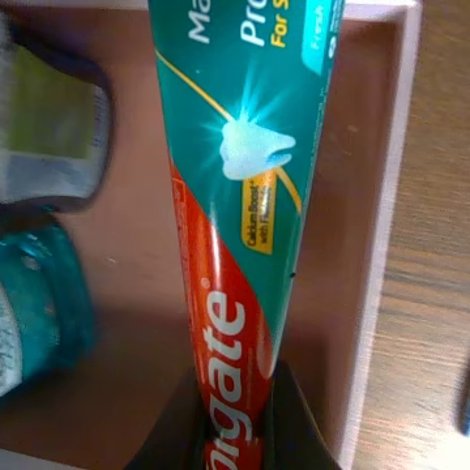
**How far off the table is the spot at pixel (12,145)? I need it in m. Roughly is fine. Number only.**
0.09

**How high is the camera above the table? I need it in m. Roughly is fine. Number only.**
0.24

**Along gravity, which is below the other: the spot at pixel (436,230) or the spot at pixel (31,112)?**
spot at pixel (436,230)

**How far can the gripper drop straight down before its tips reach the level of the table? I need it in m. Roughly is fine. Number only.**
0.15

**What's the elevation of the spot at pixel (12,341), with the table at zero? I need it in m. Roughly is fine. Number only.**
0.08

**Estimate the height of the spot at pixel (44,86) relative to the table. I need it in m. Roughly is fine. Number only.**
0.08

